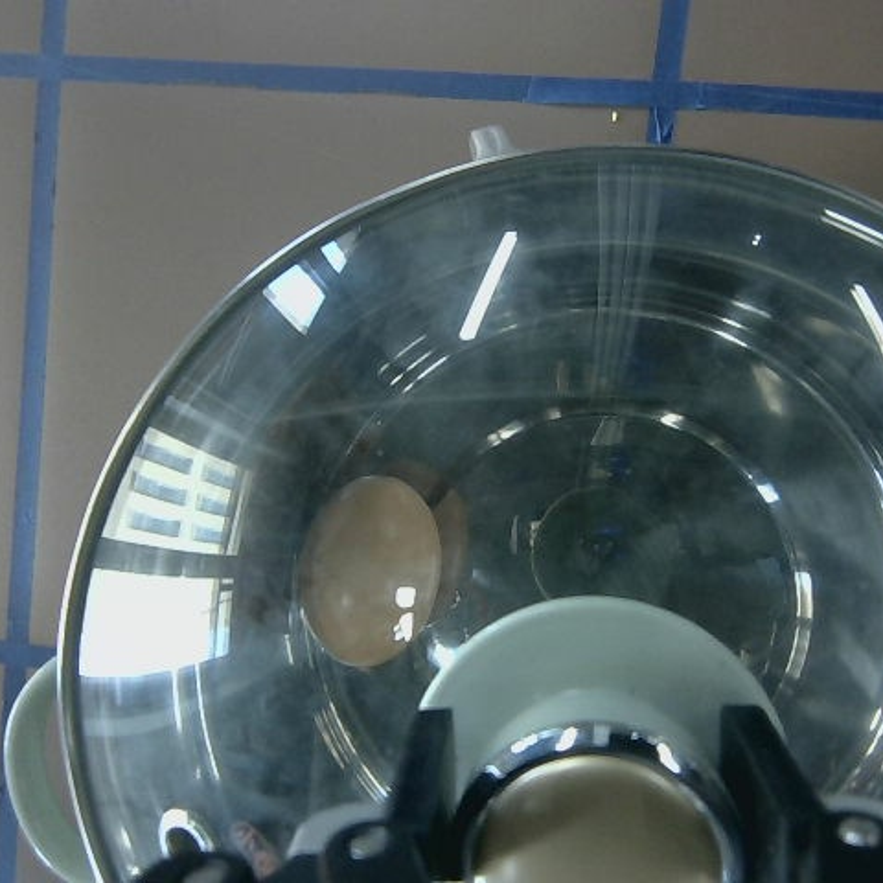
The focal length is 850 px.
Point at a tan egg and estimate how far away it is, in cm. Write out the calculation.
Pixel: (366, 569)
Endpoints: (341, 659), (397, 478)
Apparent size = √((397 − 341)² + (659 − 478)²) = 189 px
Physical size ≈ 5.6 cm
Depth = focal length × physical size ÷ apparent size = 850 × 5.6 ÷ 189 = 25.2 cm
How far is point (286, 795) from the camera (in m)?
0.225
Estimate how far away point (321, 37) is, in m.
0.324
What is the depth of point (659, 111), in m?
0.311
